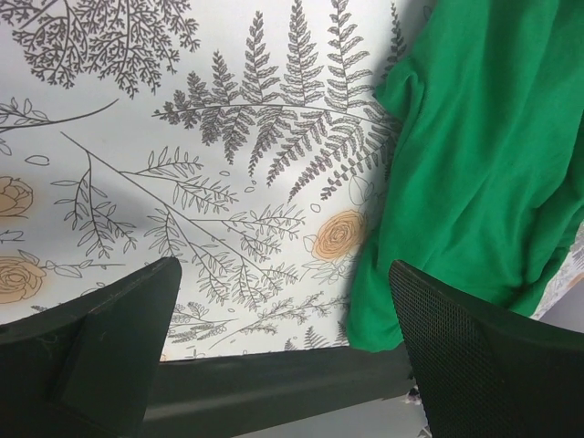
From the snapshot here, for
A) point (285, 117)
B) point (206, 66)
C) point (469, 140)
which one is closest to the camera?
point (206, 66)

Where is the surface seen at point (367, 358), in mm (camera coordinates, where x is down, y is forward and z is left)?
(145, 380, -88)

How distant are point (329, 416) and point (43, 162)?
1.409 ft

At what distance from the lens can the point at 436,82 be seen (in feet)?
0.53

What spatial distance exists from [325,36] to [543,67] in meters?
0.12

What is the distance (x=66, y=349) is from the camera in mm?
74

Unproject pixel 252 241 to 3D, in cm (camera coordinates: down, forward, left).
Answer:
(1.0, 19.8, 1.8)

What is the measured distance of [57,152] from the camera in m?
0.13

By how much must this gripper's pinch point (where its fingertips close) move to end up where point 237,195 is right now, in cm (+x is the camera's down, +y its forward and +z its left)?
(-3.1, 2.6, 2.2)

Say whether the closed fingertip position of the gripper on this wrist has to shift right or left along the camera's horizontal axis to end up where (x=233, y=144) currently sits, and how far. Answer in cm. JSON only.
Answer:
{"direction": "left", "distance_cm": 2.1}

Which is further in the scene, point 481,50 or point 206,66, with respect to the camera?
point 481,50

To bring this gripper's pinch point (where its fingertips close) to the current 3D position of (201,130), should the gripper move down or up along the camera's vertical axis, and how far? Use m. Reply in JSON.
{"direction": "up", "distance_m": 0.056}

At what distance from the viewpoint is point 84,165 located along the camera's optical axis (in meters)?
0.13

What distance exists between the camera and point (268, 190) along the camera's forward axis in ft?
0.60

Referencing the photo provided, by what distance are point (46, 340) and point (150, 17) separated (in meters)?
0.10

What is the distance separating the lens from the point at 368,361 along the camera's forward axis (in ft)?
1.27

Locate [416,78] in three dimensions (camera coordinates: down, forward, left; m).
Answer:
(-0.064, 0.157, -0.058)

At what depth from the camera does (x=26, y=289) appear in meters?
0.15

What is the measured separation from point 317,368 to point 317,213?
19.1cm

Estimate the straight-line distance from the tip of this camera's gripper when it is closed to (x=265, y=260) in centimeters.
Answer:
6.4

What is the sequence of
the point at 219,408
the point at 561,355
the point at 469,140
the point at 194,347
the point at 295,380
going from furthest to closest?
the point at 295,380 > the point at 219,408 > the point at 194,347 > the point at 469,140 > the point at 561,355

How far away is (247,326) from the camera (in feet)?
0.80

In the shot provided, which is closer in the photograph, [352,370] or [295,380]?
[295,380]

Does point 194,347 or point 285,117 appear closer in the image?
point 285,117

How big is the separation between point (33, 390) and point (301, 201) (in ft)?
0.49

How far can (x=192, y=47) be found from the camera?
0.13 m

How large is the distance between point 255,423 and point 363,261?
0.21m
